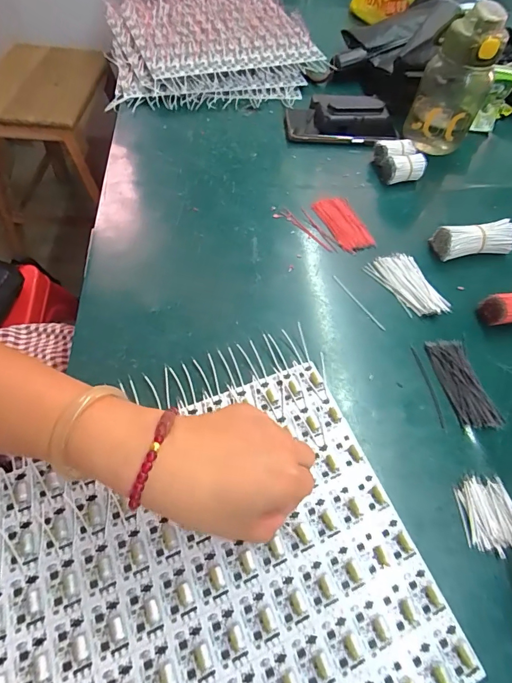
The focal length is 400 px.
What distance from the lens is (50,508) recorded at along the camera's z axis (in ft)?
0.994

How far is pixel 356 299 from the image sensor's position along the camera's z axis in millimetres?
420

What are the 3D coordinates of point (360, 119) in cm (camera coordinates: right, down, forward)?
(15.0, -31.8, 54.1)

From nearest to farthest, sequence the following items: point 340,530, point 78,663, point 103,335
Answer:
1. point 78,663
2. point 340,530
3. point 103,335

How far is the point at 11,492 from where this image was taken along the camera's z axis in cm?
30.5

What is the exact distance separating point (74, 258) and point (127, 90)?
821mm

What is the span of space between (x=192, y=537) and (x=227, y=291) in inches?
8.79

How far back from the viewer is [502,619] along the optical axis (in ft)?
0.962

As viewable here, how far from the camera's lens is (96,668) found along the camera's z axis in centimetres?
26.4

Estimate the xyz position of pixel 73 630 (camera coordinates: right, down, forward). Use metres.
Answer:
(-0.116, 0.182, 0.272)

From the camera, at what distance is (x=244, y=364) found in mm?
373

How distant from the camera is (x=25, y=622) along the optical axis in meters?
0.272

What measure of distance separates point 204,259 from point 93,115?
1.043 meters

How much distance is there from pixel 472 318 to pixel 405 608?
0.906 feet

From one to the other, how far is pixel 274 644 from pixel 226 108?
0.640 meters

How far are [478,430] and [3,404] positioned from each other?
0.376 metres

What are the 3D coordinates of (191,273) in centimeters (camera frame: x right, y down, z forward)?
(-6.8, -7.4, 42.0)

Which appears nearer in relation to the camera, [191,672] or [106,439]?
[106,439]

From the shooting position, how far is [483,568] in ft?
1.006

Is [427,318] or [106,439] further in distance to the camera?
[427,318]

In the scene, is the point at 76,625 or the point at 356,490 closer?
the point at 76,625

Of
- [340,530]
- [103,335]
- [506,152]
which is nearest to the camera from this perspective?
[340,530]

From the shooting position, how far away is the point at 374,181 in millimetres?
523
